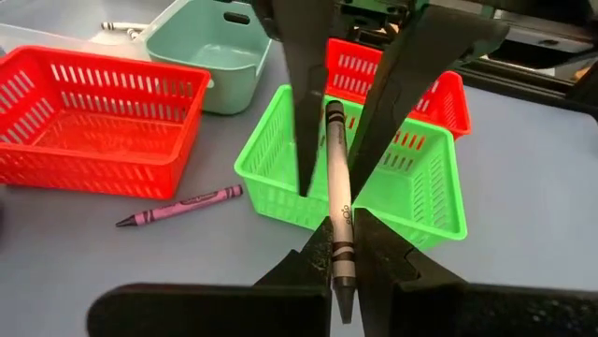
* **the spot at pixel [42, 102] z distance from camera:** 254 mm.
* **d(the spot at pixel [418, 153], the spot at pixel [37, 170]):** 285 mm.
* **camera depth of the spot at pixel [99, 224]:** 210 mm.
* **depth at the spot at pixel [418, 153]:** 268 mm.
